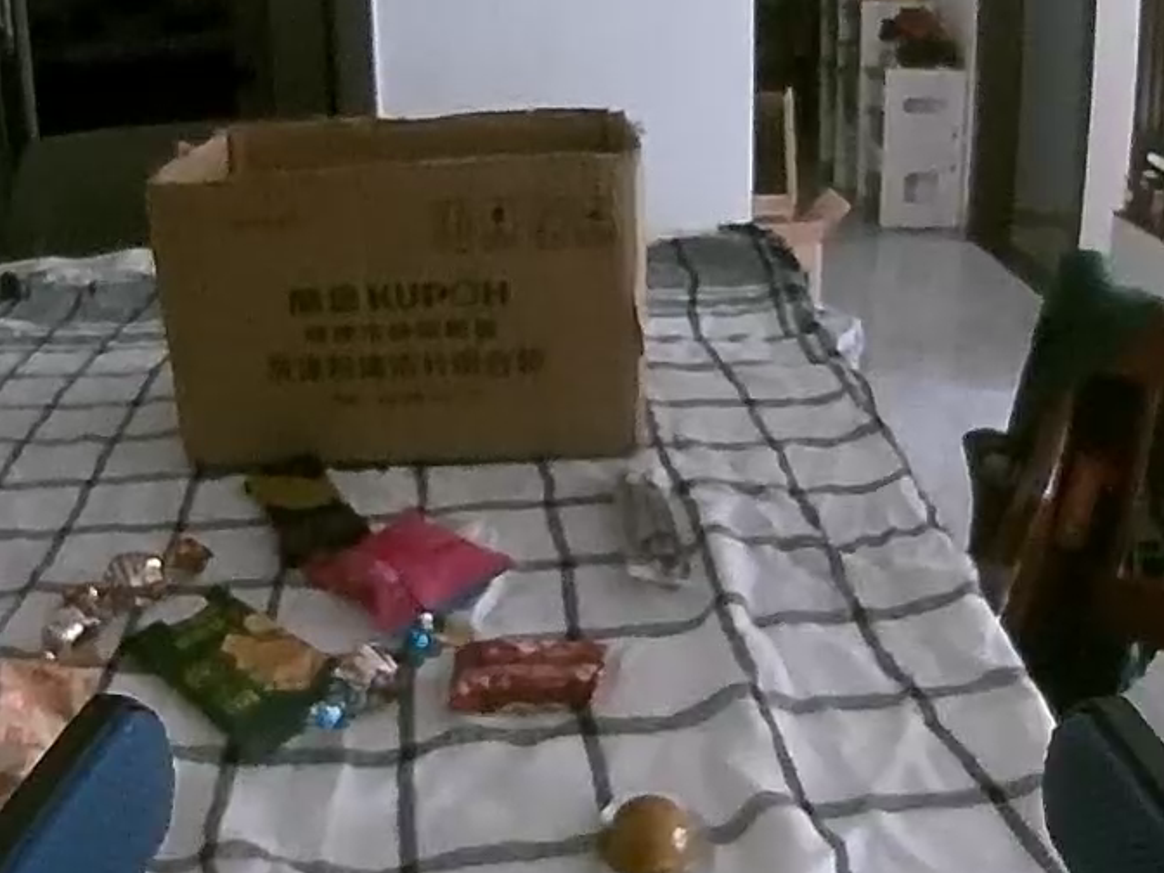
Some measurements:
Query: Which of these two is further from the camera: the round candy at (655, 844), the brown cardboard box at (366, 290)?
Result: It would be the brown cardboard box.
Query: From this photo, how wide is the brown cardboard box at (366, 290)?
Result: 0.226 m wide.
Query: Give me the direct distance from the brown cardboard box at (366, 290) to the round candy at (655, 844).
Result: They're about 0.288 m apart.
